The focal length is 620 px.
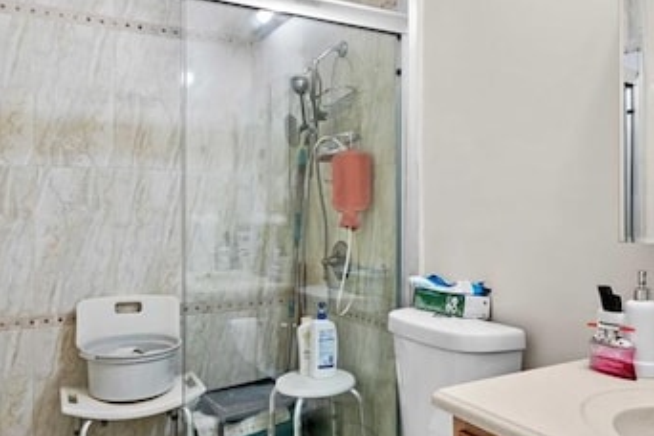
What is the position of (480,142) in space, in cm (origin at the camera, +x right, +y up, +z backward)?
(45, 22, -176)

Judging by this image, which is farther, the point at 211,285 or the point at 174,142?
the point at 174,142

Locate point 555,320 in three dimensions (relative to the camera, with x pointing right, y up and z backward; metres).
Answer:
(0.57, -0.25, -1.50)

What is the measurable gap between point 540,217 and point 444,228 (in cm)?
45

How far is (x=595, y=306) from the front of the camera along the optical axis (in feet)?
4.56

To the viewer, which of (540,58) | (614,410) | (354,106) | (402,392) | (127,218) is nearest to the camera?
(614,410)

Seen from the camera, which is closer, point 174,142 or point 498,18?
point 498,18

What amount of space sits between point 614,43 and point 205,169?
4.17ft

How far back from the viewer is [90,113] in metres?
2.74

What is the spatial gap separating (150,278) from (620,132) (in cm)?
213

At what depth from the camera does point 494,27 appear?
66.3 inches

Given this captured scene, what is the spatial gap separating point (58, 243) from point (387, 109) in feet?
4.90

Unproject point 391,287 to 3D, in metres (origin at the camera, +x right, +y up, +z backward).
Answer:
(0.23, -0.24, -2.16)

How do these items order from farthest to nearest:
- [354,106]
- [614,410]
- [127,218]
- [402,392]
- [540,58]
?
[127,218] > [354,106] > [402,392] > [540,58] > [614,410]

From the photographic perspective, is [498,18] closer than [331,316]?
Yes

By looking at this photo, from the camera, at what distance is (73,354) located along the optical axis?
2759 millimetres

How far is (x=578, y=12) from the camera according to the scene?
4.56 ft

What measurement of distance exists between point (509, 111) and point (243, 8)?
0.86 metres

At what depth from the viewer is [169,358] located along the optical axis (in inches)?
94.5

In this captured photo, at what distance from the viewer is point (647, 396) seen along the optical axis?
3.38 ft

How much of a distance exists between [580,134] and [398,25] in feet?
2.91

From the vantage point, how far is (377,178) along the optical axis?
2.16 m

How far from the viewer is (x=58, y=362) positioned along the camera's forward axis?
2.74 m
